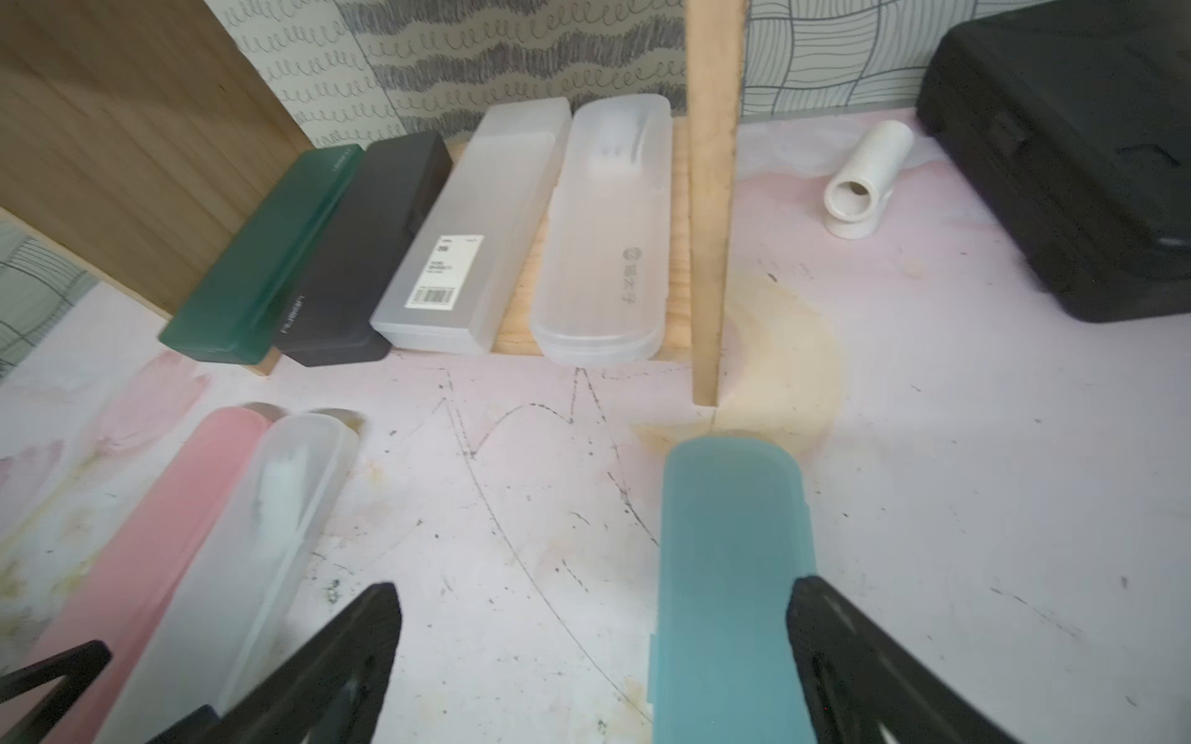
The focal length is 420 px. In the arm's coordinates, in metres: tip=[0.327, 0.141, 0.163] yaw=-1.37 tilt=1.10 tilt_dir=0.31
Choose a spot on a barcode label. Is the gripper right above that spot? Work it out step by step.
Barcode label: pixel (448, 265)
Spot straight below the gripper: (650, 649)
Offset right in the image ≈ -0.101 m
Offset up in the image ≈ 0.180 m
Image right, in the arm's axes = (cos(yaw), sin(yaw)) = (cos(-1.37), sin(-1.37)) = (0.199, -0.980)
Image up, in the arm's axes = (-sin(yaw), cos(yaw)) = (0.980, 0.199)
Move = offset right · image right + offset up · image up = -0.101 · (0.199, -0.980) + 0.180 · (0.980, 0.199) = (0.156, 0.135) m
Target = tip + move = (0.327, 0.141) + (0.156, 0.135) = (0.483, 0.276) m
Length of the move = √(0.156² + 0.135²) = 0.206 m
Lined up (within 0.02 m)? 0.206 ≥ 0.02, so no
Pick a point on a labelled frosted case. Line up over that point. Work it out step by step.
Labelled frosted case: pixel (597, 314)
Spot straight below the gripper: (650, 649)
Offset right in the image ≈ -0.010 m
Offset up in the image ≈ 0.135 m
Image right, in the arm's axes = (cos(yaw), sin(yaw)) = (cos(-1.37), sin(-1.37)) = (0.199, -0.980)
Image up, in the arm's axes = (-sin(yaw), cos(yaw)) = (0.980, 0.199)
Move = offset right · image right + offset up · image up = -0.010 · (0.199, -0.980) + 0.135 · (0.980, 0.199) = (0.130, 0.037) m
Target = tip + move = (0.327, 0.141) + (0.130, 0.037) = (0.457, 0.178) m
Length of the move = √(0.130² + 0.037²) = 0.135 m
Lined up before moving (within 0.02 m)? 0.135 ≥ 0.02, so no
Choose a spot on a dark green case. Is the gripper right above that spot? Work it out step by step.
Dark green case: pixel (225, 323)
Spot straight below the gripper: (650, 649)
Offset right in the image ≈ -0.261 m
Offset up in the image ≈ 0.164 m
Image right, in the arm's axes = (cos(yaw), sin(yaw)) = (cos(-1.37), sin(-1.37)) = (0.199, -0.980)
Image up, in the arm's axes = (-sin(yaw), cos(yaw)) = (0.980, 0.199)
Move = offset right · image right + offset up · image up = -0.261 · (0.199, -0.980) + 0.164 · (0.980, 0.199) = (0.109, 0.288) m
Target = tip + move = (0.327, 0.141) + (0.109, 0.288) = (0.436, 0.429) m
Length of the move = √(0.109² + 0.288²) = 0.308 m
Lined up (within 0.02 m)? 0.308 ≥ 0.02, so no
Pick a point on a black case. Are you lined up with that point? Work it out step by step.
Black case: pixel (1056, 91)
Spot straight below the gripper: (650, 649)
Offset right in the image ≈ 0.277 m
Offset up in the image ≈ 0.268 m
Image right, in the arm's axes = (cos(yaw), sin(yaw)) = (cos(-1.37), sin(-1.37)) = (0.199, -0.980)
Image up, in the arm's axes = (-sin(yaw), cos(yaw)) = (0.980, 0.199)
Move = offset right · image right + offset up · image up = 0.277 · (0.199, -0.980) + 0.268 · (0.980, 0.199) = (0.318, -0.218) m
Target = tip + move = (0.327, 0.141) + (0.318, -0.218) = (0.645, -0.077) m
Length of the move = √(0.318² + (-0.218)²) = 0.386 m
Lined up (within 0.02 m)? 0.386 ≥ 0.02, so no
